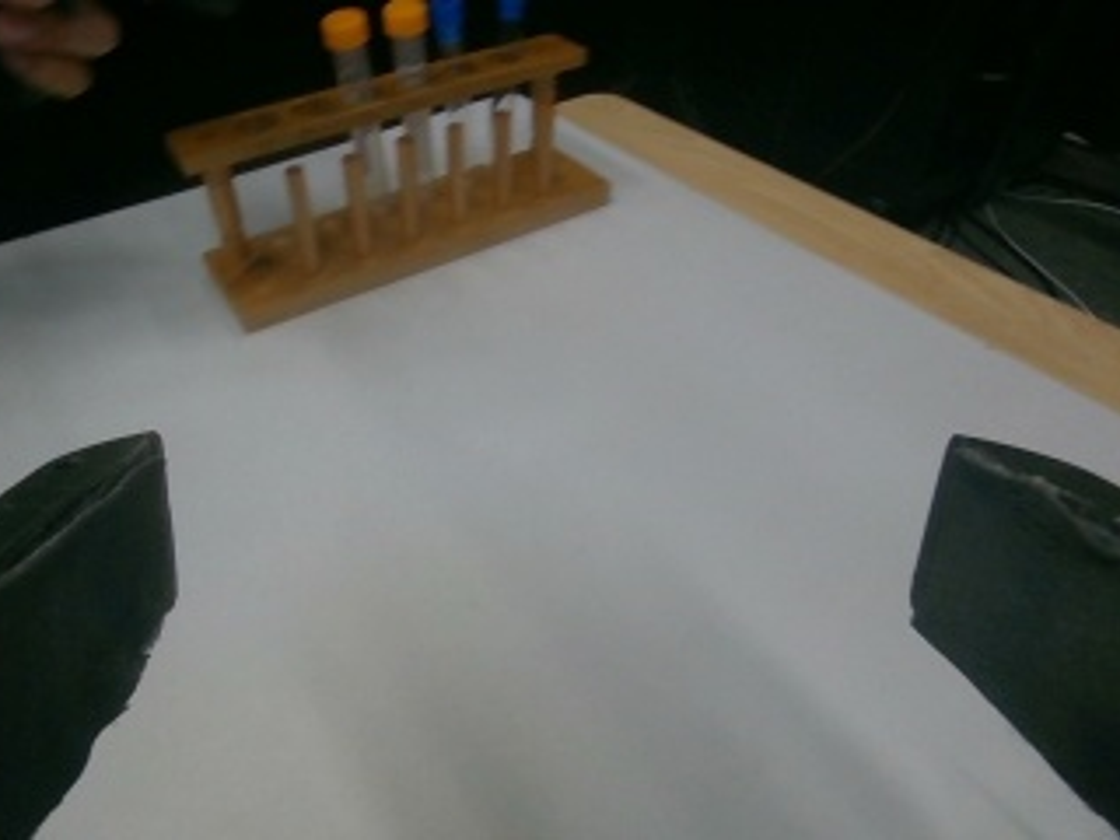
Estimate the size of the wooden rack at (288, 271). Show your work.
Physical size ≈ 20.5 cm
Opposite edges: (222, 228), (551, 121)
Size in pixels = √((551 − 222)² + (228 − 121)²) = 346 px
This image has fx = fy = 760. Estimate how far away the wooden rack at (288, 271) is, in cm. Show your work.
Distance = focal length × physical size ÷ size in pixels = 760 × 20.5 ÷ 346 = 45.0 cm
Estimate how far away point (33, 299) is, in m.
0.433
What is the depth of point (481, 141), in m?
0.550
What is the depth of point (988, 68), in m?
1.358
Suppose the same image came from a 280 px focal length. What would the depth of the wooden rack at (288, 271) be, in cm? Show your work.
Distance = focal length × physical size ÷ size in pixels = 280 × 20.5 ÷ 346 = 16.6 cm
